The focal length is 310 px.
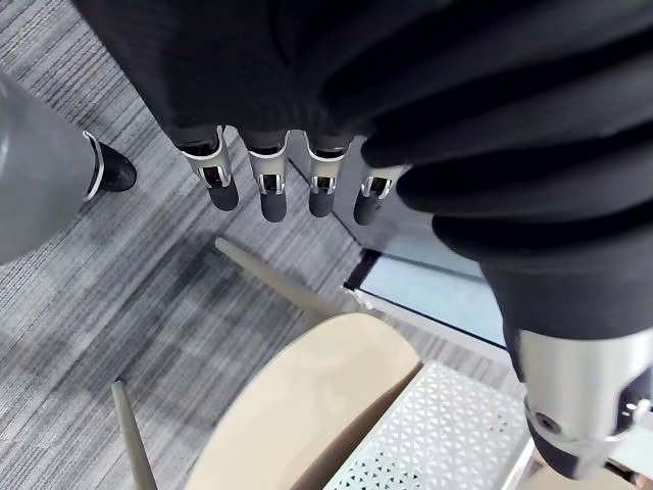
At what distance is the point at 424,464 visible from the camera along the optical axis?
1.088ft

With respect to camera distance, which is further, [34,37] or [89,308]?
[89,308]

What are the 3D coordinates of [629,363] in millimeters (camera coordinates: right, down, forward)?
(100, 37, 103)

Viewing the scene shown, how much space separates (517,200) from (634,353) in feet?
0.276

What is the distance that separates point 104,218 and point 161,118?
1.992 feet

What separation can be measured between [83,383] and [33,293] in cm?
20.0

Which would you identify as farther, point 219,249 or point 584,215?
point 219,249

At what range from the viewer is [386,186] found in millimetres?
145

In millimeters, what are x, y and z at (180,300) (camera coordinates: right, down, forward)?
(-335, 97, 672)

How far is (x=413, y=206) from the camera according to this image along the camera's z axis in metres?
0.091

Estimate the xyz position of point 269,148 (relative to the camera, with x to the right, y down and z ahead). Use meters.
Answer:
(-0.028, -0.047, 0.134)

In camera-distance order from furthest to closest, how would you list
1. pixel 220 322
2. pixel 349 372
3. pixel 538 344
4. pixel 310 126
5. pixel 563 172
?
pixel 220 322
pixel 349 372
pixel 538 344
pixel 310 126
pixel 563 172

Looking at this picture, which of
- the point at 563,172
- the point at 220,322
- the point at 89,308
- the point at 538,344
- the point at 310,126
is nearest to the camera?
the point at 563,172

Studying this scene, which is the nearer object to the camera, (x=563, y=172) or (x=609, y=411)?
(x=563, y=172)

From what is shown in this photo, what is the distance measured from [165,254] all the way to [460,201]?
2.220 feet

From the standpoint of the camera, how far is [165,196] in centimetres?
60.8

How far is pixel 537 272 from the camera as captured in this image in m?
0.083

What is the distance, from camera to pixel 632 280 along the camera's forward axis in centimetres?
7.7

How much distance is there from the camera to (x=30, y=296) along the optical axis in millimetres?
527

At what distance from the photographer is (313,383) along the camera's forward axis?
1.171 feet

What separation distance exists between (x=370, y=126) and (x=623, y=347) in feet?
0.352

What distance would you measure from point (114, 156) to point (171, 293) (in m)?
0.285

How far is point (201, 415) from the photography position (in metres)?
0.772
